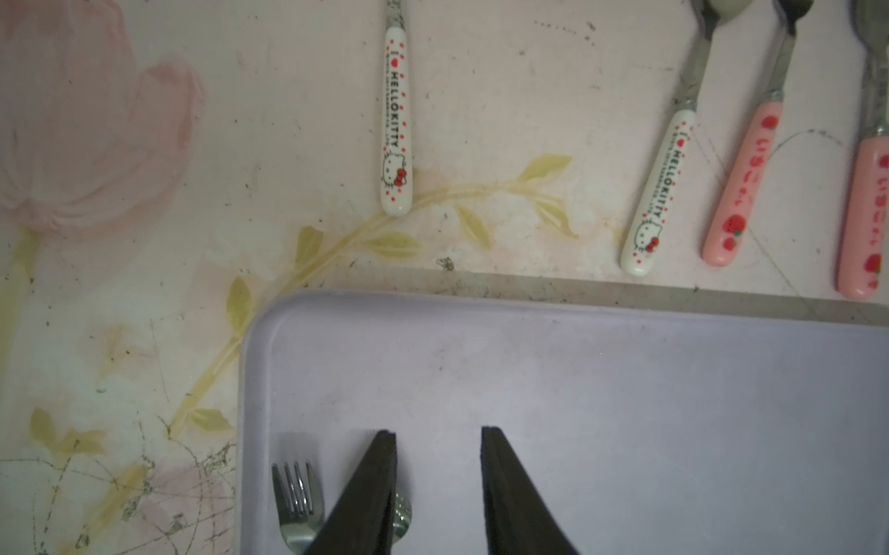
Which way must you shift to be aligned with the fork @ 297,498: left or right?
left

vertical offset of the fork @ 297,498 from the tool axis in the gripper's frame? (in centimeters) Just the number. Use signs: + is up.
-9

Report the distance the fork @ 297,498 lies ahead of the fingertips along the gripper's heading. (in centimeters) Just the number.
3

